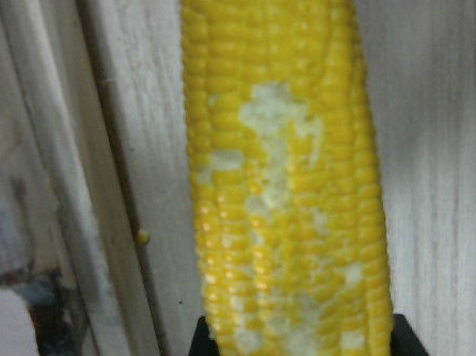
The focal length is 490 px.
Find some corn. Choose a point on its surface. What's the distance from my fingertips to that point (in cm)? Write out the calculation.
Where the fingertips would meet: pixel (300, 342), depth ≈ 16.0 cm
Corn: pixel (284, 162), depth ≈ 11.6 cm
Ahead = object depth − fingertip depth = 11.6 − 16.0 = -4.4 cm
Right of the fingertips ≈ -0.7 cm
Down from the fingertips ≈ -5.8 cm
Straight-line distance = √(ahead² + right² + down²) = √((-4.4)² + (-0.7)² + (-5.8)²) = 7.3 cm
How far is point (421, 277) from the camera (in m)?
0.201
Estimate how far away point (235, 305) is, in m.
0.124
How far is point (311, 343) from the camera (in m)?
0.122
